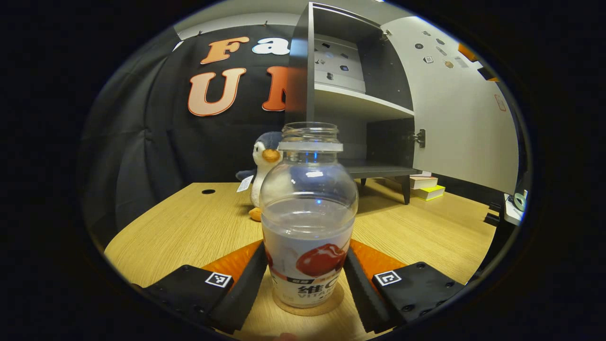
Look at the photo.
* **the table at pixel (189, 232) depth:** 23.8 cm.
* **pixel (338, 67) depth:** 52.5 cm.
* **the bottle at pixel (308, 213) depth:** 8.0 cm.
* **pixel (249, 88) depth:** 59.1 cm.
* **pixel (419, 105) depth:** 31.3 cm.
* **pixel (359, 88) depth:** 56.1 cm.
